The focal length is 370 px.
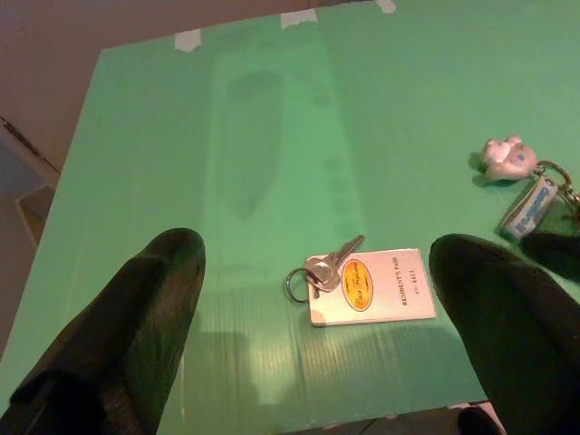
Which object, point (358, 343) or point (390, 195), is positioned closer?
point (358, 343)

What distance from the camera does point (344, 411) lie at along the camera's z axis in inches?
8.23

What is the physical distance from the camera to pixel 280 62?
1.317 feet

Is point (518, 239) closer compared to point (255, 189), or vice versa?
point (518, 239)

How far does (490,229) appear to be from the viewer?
10.51 inches

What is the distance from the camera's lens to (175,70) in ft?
1.349

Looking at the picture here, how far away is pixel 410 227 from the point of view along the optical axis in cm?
27.4

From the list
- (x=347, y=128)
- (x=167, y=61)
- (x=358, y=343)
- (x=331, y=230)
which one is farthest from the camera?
(x=167, y=61)

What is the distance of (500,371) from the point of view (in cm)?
7.4

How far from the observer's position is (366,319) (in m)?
0.237

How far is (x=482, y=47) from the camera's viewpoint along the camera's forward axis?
1.287 feet

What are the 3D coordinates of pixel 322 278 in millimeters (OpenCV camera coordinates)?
(19, 40, 253)

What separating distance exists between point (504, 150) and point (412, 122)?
0.284 ft

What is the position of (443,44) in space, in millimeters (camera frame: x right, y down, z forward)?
(163, -191, 399)

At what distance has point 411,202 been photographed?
286mm

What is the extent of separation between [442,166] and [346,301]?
0.145 m

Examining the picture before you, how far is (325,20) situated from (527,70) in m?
0.228

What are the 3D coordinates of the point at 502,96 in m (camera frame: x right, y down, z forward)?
(0.197, -0.117, 0.347)

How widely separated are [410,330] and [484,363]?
0.160 metres

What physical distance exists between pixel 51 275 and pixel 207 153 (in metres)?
0.158

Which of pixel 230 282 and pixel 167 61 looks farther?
pixel 167 61

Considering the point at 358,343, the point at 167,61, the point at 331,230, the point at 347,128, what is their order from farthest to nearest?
the point at 167,61, the point at 347,128, the point at 331,230, the point at 358,343

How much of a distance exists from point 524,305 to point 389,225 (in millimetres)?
212
